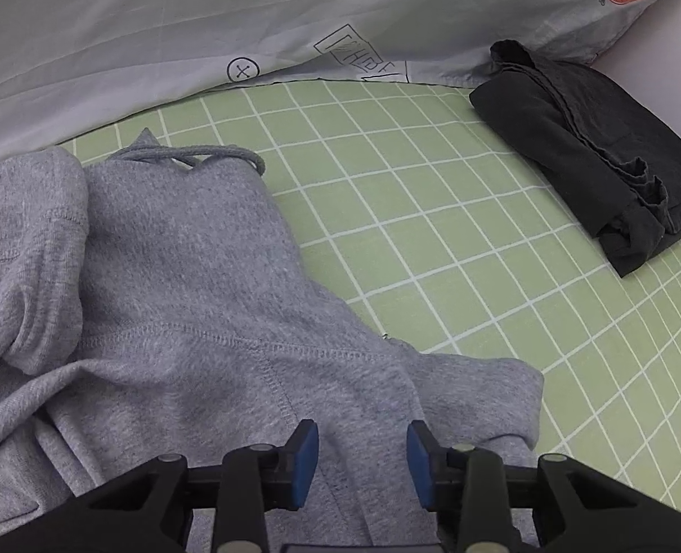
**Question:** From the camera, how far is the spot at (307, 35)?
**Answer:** 0.335m

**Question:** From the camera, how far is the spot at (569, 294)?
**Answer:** 0.293m

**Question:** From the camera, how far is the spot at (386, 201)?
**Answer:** 0.300m

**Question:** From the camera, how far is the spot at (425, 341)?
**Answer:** 0.244m

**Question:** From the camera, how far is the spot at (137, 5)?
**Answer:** 0.255m

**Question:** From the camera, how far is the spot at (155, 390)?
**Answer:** 0.145m

